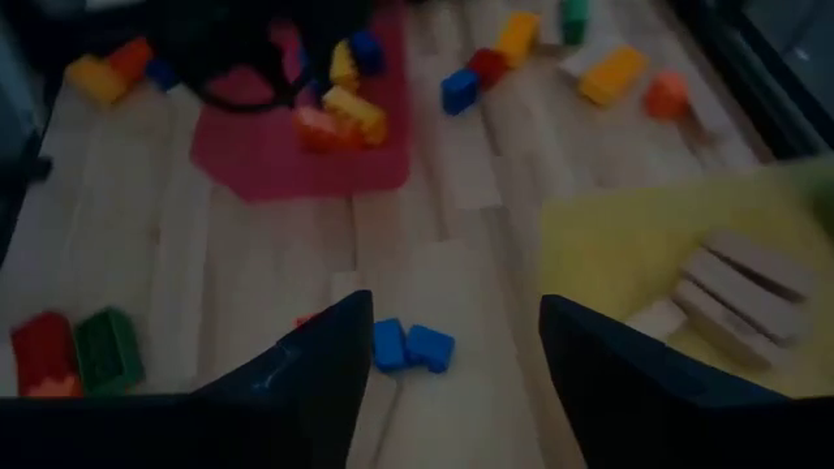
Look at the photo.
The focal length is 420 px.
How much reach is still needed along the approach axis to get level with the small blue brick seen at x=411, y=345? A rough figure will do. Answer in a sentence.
Along the gripper's pointing direction, the small blue brick seen at x=411, y=345 lies ahead of the fingertips by 16 centimetres.
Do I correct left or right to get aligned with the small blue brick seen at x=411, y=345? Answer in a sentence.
Horizontally, the small blue brick seen at x=411, y=345 is offset from the gripper to the left.
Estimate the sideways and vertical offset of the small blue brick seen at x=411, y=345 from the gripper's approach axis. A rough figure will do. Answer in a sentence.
Aligning the claw with the small blue brick seen at x=411, y=345 in gripper coordinates takes 2 centimetres to the left and 12 centimetres down.
